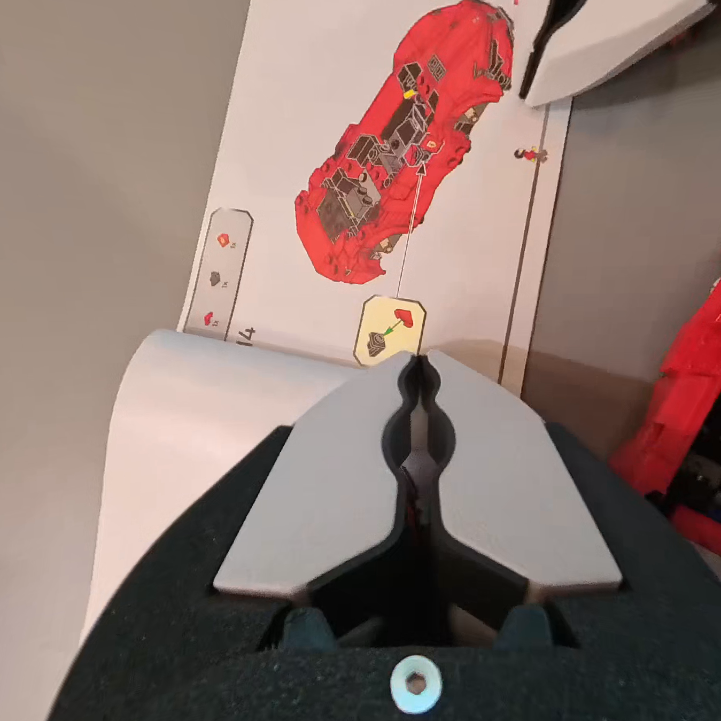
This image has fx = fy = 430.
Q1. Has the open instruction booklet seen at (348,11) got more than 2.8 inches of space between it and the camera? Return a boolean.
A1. true

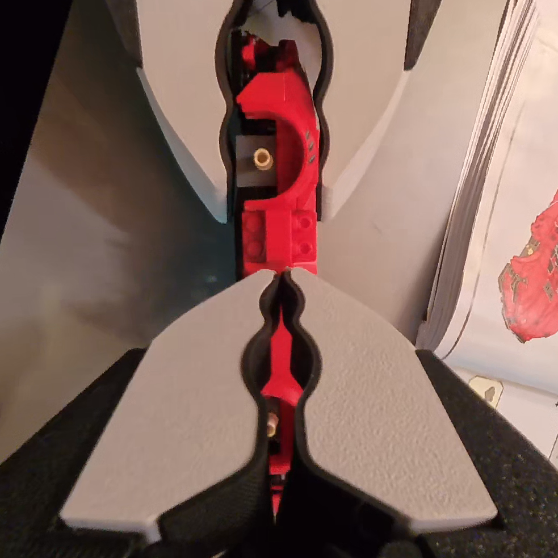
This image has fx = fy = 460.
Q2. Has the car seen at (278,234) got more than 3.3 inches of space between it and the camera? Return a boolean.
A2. true

